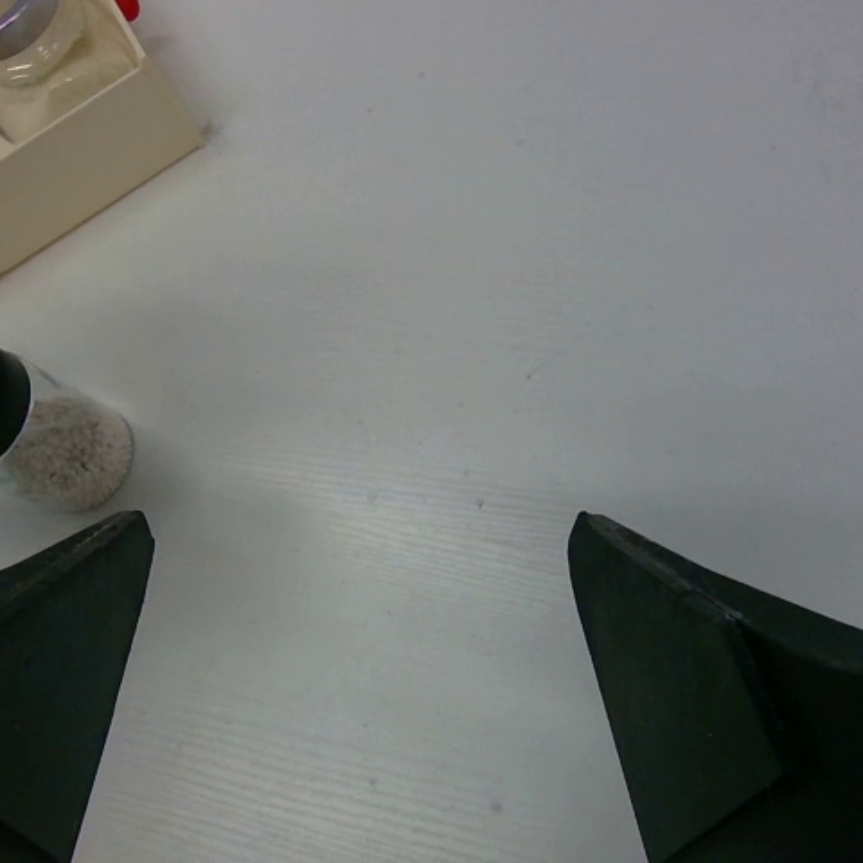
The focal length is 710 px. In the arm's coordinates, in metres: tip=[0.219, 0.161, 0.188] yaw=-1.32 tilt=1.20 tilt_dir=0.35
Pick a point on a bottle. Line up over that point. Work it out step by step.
Bottle: at (35, 54)
Where the gripper would land: (473, 606)
Error right in the picture ≈ -0.219 m
Error up in the picture ≈ 0.303 m
Picture right, in the arm's axes = (cos(yaw), sin(yaw)) = (cos(-1.32), sin(-1.32)) = (0.248, -0.969)
Picture up, in the arm's axes = (-sin(yaw), cos(yaw)) = (0.969, 0.248)
Move = error right × picture right + error up × picture up = -0.219 × (0.248, -0.969) + 0.303 × (0.969, 0.248) = (0.239, 0.287) m
Goal = tip + move = (0.219, 0.161) + (0.239, 0.287) = (0.458, 0.448) m
Length of the move = √(0.239² + 0.287²) = 0.373 m
Lined up already (within 0.02 m)? 0.373 ≥ 0.02, so no
